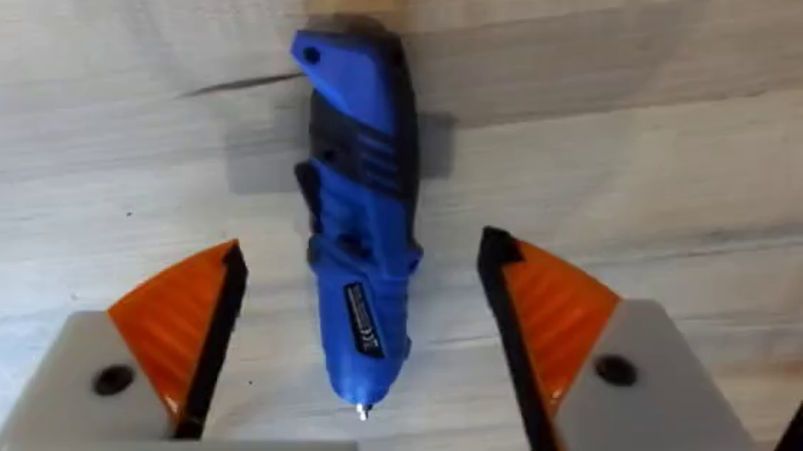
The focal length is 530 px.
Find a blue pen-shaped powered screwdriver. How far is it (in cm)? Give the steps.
Position in the image: (358, 254)
Endpoints: (311, 219), (414, 215)
Size in pixels = √((414 - 311)² + (219 - 215)²) = 103 px
True size ≈ 4.8 cm
Distance = focal length × true size / size in pixels = 530 × 4.8 / 103 = 24.7 cm
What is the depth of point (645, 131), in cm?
27.9
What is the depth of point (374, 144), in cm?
21.5
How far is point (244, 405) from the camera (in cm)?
34.8
